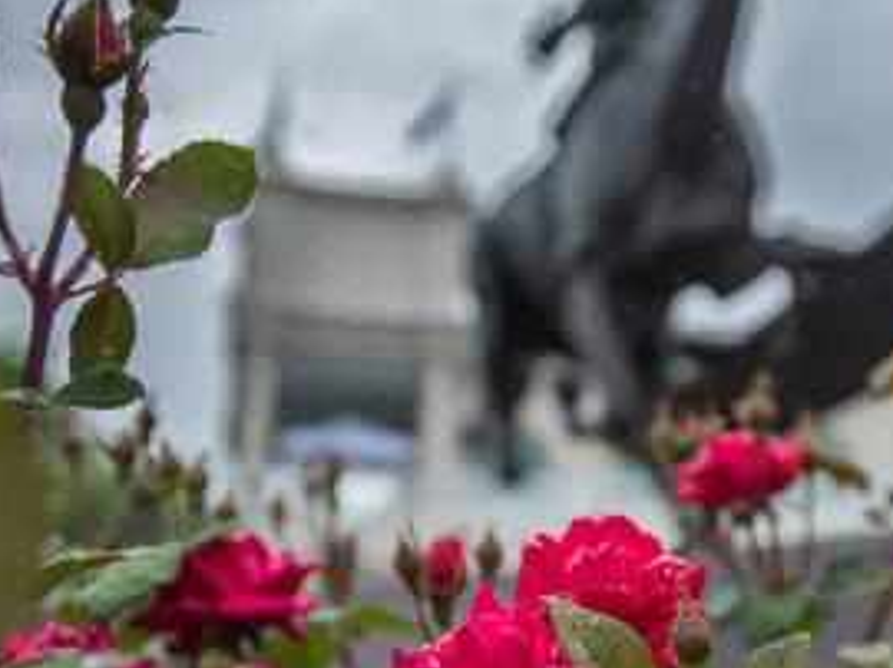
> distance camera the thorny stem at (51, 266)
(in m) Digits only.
0.544
